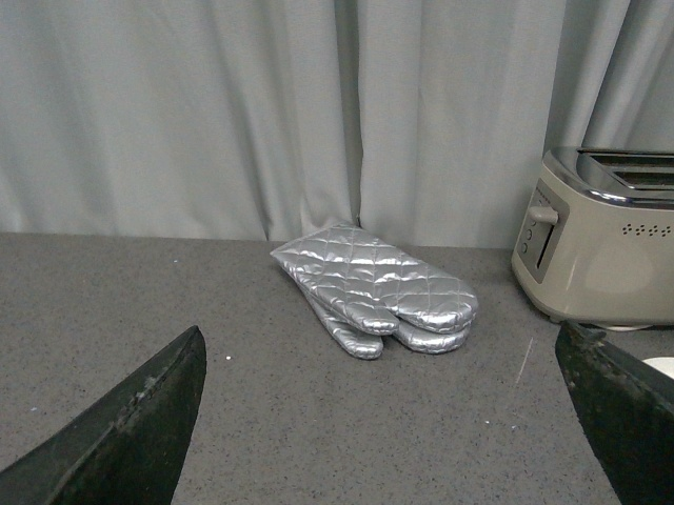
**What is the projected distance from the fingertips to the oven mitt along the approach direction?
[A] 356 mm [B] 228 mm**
[A] 356 mm

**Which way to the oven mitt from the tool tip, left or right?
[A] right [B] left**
[A] right

